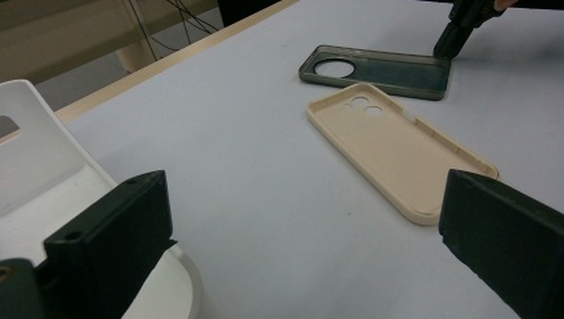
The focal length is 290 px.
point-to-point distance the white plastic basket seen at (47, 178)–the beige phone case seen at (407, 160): 32.3 cm.
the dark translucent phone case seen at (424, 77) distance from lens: 32.7 cm.
